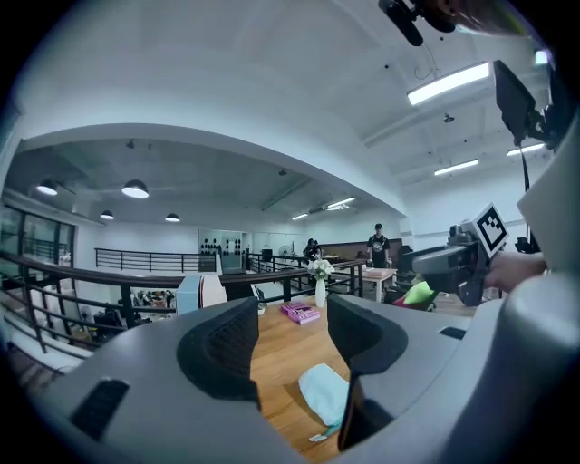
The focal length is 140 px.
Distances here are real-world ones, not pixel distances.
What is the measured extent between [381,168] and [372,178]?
946 mm

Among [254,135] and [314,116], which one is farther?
[314,116]

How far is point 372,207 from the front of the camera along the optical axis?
478.1 cm

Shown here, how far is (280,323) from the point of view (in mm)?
691

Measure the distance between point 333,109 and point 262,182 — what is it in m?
2.92

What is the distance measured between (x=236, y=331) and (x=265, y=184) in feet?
15.10

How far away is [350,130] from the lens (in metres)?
2.28

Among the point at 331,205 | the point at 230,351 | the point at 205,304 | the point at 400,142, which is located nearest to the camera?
the point at 230,351

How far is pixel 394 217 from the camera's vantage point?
4.17 m

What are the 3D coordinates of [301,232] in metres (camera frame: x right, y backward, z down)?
(0.483, -5.980, 0.092)

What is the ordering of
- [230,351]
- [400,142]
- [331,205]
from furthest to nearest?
1. [331,205]
2. [400,142]
3. [230,351]

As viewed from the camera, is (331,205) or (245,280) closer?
(245,280)

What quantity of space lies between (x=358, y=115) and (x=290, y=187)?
2.99 meters

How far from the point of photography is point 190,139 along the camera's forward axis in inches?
34.89

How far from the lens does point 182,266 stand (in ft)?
15.21

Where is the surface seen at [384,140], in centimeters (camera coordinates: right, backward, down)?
(199.2, -224.4, -189.4)

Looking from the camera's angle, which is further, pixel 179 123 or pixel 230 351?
pixel 179 123

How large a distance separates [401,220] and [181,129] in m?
5.70

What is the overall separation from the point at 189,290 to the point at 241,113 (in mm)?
1518

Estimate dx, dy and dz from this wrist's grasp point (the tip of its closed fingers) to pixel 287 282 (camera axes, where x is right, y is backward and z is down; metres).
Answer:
(-0.032, -1.084, 0.419)

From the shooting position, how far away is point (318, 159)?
155.8cm

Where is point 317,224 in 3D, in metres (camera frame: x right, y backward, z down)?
(1.199, -5.925, -0.268)

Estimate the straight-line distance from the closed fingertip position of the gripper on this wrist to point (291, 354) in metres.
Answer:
0.56

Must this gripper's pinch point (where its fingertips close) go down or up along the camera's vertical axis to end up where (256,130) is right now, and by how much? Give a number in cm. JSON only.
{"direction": "up", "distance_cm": 102.3}

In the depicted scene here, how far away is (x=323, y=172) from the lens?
1614mm

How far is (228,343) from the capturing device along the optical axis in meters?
0.06

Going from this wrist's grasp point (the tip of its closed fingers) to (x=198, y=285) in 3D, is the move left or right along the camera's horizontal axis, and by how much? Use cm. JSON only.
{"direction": "left", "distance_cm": 29.3}
